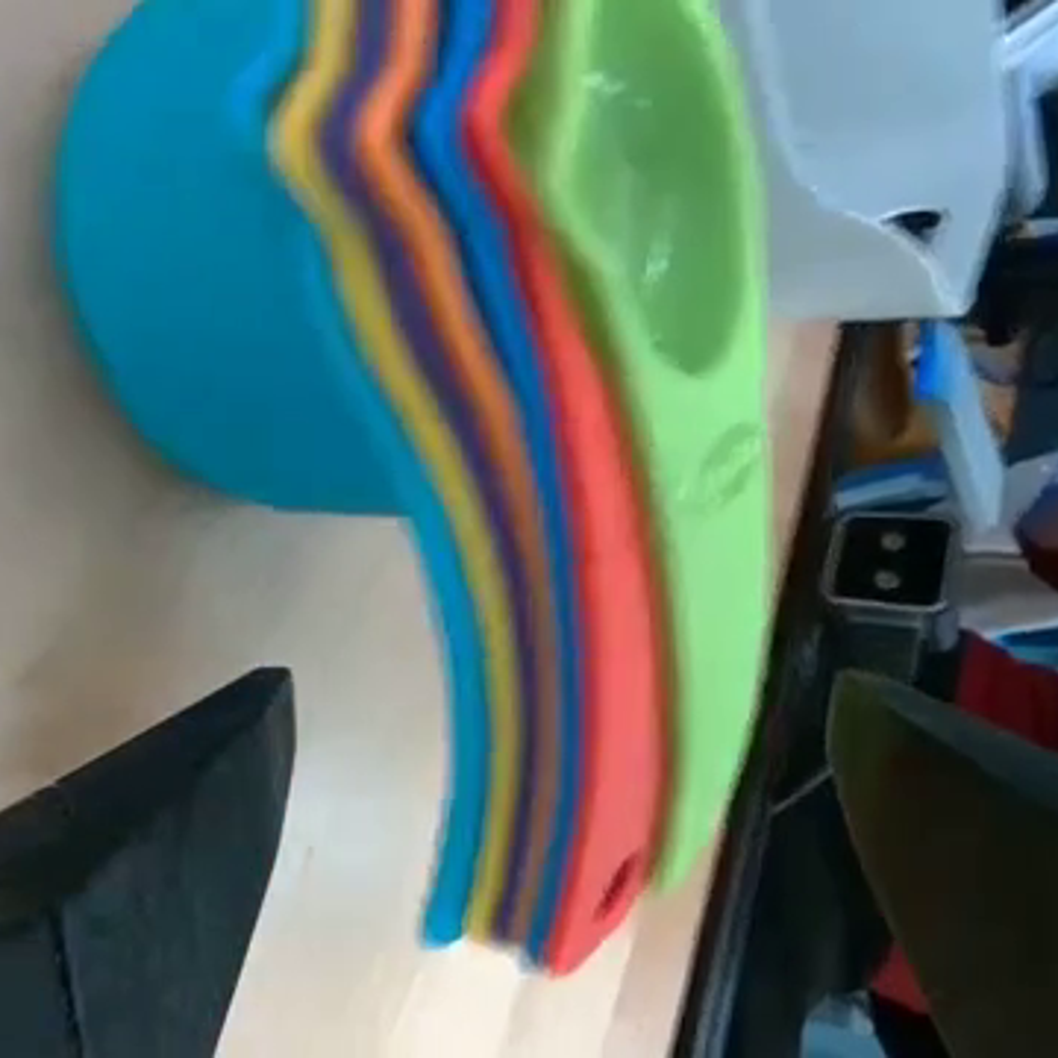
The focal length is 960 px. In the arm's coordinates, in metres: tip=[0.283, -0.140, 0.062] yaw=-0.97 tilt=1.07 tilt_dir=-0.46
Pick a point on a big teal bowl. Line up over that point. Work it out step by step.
Big teal bowl: pixel (210, 336)
Going straight down, the gripper lands at: (555, 705)
Offset right in the image ≈ -0.022 m
Offset up in the image ≈ 0.043 m
Image right, in the arm's axes = (cos(yaw), sin(yaw)) = (cos(-0.97), sin(-0.97)) = (0.565, -0.825)
Image up, in the arm's axes = (-sin(yaw), cos(yaw)) = (0.825, 0.565)
Move = offset right × image right + offset up × image up = -0.022 × (0.565, -0.825) + 0.043 × (0.825, 0.565) = (0.023, 0.042) m
New position = tip + move = (0.283, -0.140) + (0.023, 0.042) = (0.306, -0.098) m
Distance to move = √(0.023² + 0.042²) = 0.048 m
Lined up already (within 0.02 m)? 0.048 ≥ 0.02, so no
